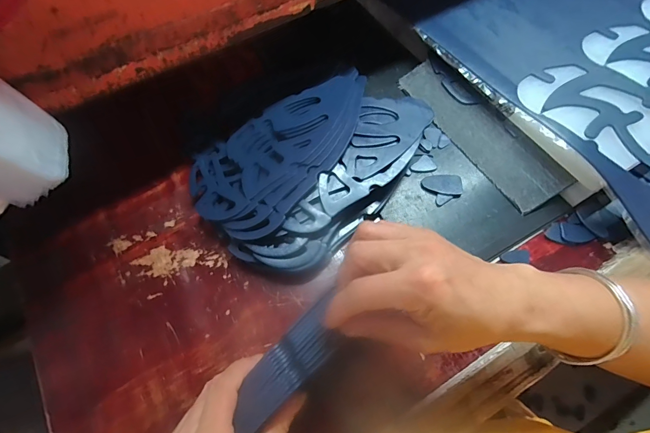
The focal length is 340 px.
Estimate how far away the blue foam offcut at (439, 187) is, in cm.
39.5
